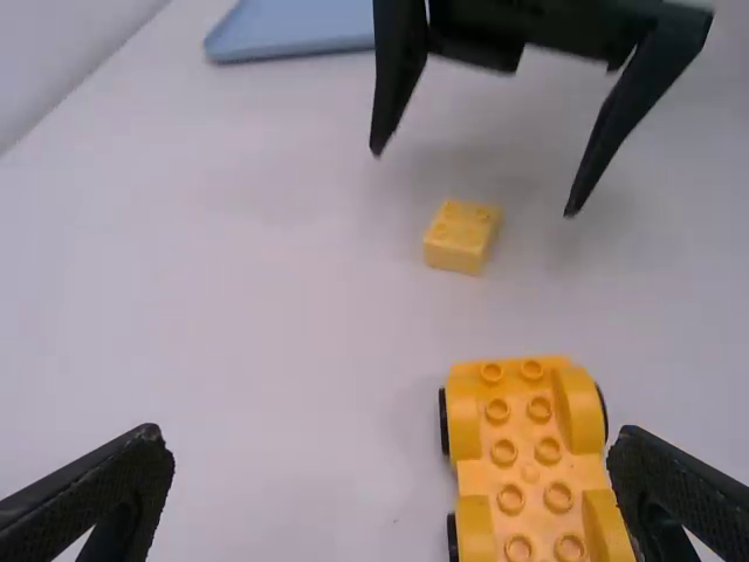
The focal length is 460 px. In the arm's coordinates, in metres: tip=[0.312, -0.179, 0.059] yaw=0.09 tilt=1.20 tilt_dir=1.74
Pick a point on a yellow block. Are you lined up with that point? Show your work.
Yellow block: pixel (536, 500)
Where the gripper would land if lowered vertically: (442, 555)
Offset right in the picture ≈ 0.035 m
Offset up in the picture ≈ 0.011 m
Picture right, in the arm's axes = (cos(yaw), sin(yaw)) = (cos(0.09), sin(0.09)) = (0.996, 0.090)
Picture up, in the arm's axes = (-sin(yaw), cos(yaw)) = (-0.090, 0.996)
Move = offset right · picture right + offset up · picture up = 0.035 · (0.996, 0.090) + 0.011 · (-0.090, 0.996) = (0.034, 0.014) m
Target = tip + move = (0.312, -0.179) + (0.034, 0.014) = (0.346, -0.165) m
Distance to move = √(0.034² + 0.014²) = 0.037 m
Lined up (within 0.02 m)? 0.037 ≥ 0.02, so no
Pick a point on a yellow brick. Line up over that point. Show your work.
Yellow brick: pixel (461, 234)
Where the gripper would land if lowered vertically: (442, 555)
Offset right in the picture ≈ 0.026 m
Offset up in the picture ≈ 0.143 m
Picture right, in the arm's axes = (cos(yaw), sin(yaw)) = (cos(0.09), sin(0.09)) = (0.996, 0.090)
Picture up, in the arm's axes = (-sin(yaw), cos(yaw)) = (-0.090, 0.996)
Move = offset right · picture right + offset up · picture up = 0.026 · (0.996, 0.090) + 0.143 · (-0.090, 0.996) = (0.013, 0.145) m
Target = tip + move = (0.312, -0.179) + (0.013, 0.145) = (0.325, -0.034) m
Distance to move = √(0.013² + 0.145²) = 0.146 m
Already lined up (within 0.02 m)? 0.146 ≥ 0.02, so no
